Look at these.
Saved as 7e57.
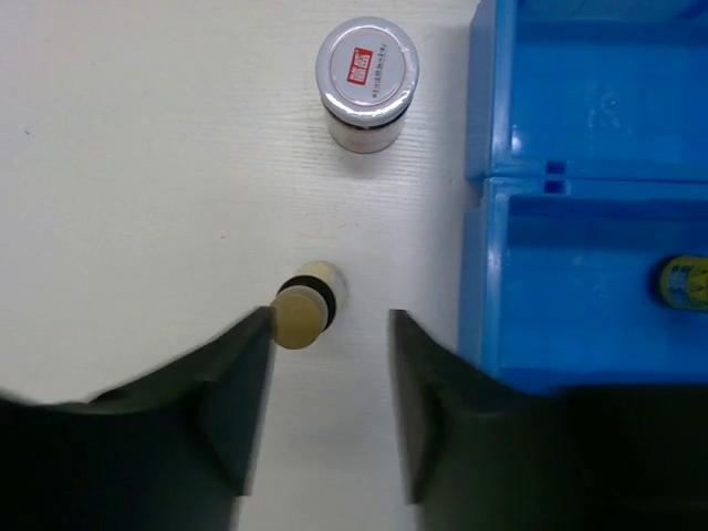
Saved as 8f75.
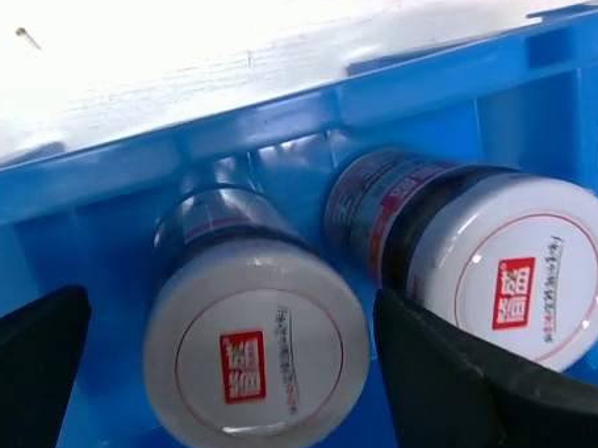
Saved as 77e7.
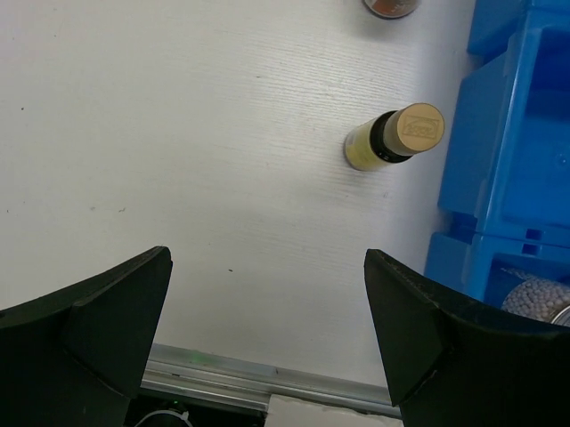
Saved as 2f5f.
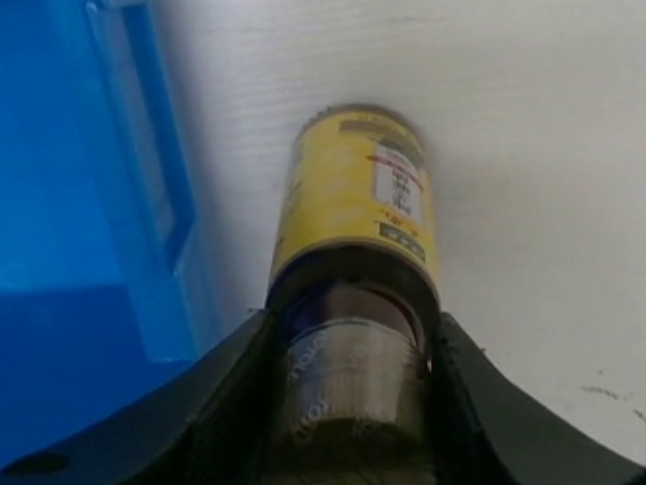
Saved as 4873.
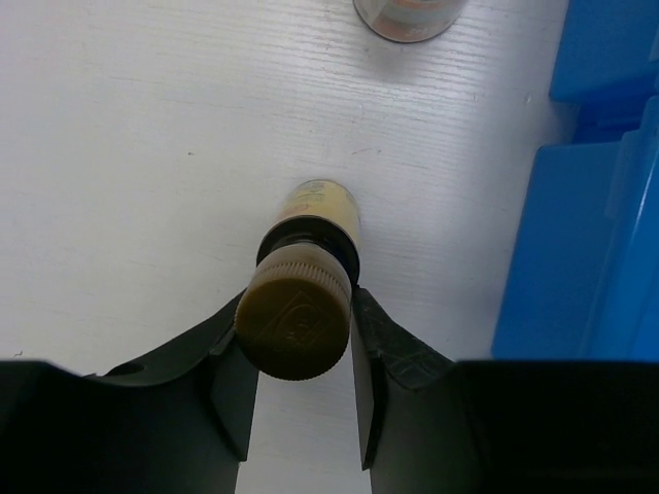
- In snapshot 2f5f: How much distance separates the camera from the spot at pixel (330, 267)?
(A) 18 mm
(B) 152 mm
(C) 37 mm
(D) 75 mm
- B
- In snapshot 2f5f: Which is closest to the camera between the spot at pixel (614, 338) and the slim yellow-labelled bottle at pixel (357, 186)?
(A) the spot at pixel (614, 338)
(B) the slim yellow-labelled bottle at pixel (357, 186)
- B
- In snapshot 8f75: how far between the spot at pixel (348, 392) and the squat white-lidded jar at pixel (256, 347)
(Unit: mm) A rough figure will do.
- 28 mm
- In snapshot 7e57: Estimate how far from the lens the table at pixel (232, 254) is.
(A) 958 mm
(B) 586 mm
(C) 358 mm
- C
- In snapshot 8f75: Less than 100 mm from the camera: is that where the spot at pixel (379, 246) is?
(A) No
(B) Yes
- A
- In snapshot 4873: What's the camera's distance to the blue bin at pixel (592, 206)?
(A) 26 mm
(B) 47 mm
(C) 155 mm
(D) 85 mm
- C
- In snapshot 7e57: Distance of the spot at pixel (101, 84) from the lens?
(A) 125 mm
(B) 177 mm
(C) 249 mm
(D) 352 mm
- D
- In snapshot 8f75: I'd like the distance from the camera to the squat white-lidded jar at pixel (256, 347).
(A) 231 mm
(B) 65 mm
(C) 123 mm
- C
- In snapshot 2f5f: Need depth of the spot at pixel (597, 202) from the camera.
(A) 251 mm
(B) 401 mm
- A
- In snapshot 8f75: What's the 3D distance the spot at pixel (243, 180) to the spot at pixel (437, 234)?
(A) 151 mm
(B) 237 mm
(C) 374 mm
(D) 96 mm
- D
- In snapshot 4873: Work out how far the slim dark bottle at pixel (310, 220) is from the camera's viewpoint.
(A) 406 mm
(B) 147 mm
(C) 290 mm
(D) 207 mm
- B
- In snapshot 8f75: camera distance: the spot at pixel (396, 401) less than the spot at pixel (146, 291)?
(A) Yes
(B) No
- A
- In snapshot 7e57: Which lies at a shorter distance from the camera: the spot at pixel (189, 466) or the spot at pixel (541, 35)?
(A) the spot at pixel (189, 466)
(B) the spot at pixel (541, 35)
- A
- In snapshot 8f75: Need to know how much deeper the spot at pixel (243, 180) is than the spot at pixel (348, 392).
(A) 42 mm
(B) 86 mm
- B
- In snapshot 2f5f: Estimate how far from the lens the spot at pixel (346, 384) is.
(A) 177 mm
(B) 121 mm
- B
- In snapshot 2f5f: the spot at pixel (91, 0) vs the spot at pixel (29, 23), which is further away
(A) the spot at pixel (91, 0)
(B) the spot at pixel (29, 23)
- B
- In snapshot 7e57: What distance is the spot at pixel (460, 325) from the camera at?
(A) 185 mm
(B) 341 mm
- B
